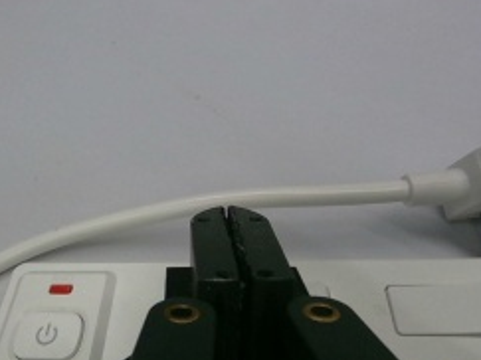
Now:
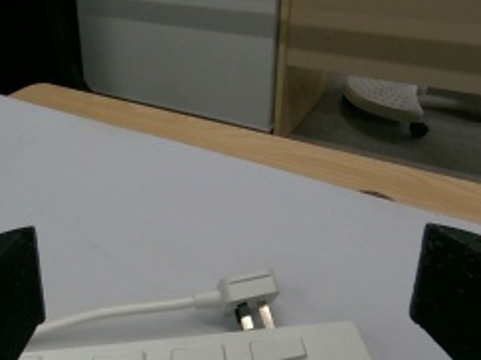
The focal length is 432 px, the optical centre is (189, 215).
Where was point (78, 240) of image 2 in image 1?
[168, 87]
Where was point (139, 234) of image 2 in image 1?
[268, 81]
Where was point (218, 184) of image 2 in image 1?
[393, 13]
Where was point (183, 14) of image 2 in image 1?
out of view
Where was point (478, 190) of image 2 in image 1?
out of view
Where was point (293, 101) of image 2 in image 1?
out of view
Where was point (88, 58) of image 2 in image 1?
out of view
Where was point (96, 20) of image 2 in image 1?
out of view
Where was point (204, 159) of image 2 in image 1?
out of view
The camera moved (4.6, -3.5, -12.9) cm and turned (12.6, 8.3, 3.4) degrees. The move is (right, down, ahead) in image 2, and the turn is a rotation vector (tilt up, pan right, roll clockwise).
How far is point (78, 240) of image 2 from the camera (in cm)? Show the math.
Match in image 1: (168, 87)
Lens distortion: small
Without the rotation = (168, 87) rotated by (-12.6, -8.3, -3.4) degrees = (102, 187)
Parallax in y = 187 - 240 = -53 px
Pixels from centre = 187 - 215 = -28 px
Depth = (focal length * move down - pixels from centre * move ahead) / parallax = (432 * (-3.5) - (-28) * (-12.9)) / (-53) = (-1512 - 361.2) / (-53) = -1873.2 / (-53) = 35.3 cm
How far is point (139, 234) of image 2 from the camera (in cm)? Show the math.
Match in image 1: (268, 81)
Lens distortion: small
Without the rotation = (268, 81) rotated by (-12.6, -8.3, -3.4) degrees = (198, 179)
Parallax in x = 198 - 139 = 59 px
Pixels from centre = 198 - 189 = 9 px
Depth = (focal length * move right - pixels from centre * move ahead) / parallax = (432 * 4.6 - 9 * (-12.9)) / 59 = (1987.2 - (-116.1)) / 59 = 2103.3 / 59 = 35.6 cm
